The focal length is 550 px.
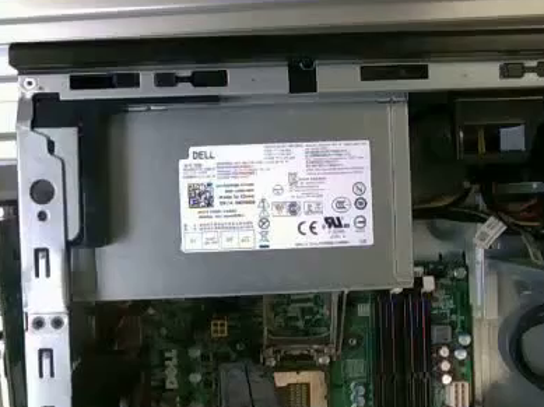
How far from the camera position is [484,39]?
0.224 metres

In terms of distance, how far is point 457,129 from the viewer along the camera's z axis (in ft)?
0.774

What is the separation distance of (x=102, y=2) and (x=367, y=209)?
0.818 feet

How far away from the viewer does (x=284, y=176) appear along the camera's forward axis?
22.6 centimetres

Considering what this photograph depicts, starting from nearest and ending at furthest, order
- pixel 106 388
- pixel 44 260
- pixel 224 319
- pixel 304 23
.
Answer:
pixel 44 260 → pixel 106 388 → pixel 224 319 → pixel 304 23

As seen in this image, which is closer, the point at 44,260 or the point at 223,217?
the point at 44,260

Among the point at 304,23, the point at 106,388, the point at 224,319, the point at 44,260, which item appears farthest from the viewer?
the point at 304,23

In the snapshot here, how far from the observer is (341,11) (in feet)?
1.270

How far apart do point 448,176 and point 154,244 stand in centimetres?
24.4

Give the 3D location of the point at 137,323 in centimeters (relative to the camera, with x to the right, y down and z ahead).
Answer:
(-8.6, 7.7, 34.5)

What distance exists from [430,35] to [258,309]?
0.209m

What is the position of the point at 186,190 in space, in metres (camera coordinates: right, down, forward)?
(-0.034, -0.005, 0.220)

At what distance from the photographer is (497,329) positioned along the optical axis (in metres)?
0.399

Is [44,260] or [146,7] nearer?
[44,260]

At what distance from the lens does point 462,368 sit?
1.256 ft

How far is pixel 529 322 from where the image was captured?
0.399 meters

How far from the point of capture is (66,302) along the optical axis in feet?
0.656

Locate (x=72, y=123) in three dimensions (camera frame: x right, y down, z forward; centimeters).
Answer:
(-7.6, -3.0, 20.3)

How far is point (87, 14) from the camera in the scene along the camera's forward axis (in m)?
0.366

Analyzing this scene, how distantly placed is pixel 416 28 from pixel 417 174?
0.329 ft

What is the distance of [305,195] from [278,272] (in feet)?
0.108

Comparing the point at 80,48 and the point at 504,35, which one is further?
the point at 504,35

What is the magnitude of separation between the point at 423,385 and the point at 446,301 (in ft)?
0.189
